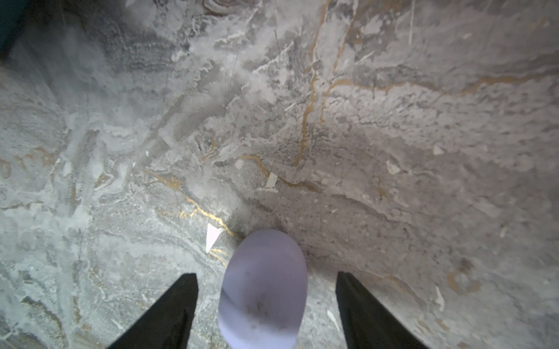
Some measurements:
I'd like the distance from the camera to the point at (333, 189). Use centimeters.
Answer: 10.1 cm
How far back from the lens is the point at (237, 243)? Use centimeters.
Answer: 11.7 cm
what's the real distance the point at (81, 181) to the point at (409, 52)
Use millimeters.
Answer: 203 mm
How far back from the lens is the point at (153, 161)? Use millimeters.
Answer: 120 mm
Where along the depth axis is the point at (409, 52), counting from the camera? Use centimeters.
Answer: 8.5 cm
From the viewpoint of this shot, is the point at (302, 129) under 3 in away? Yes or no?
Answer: no
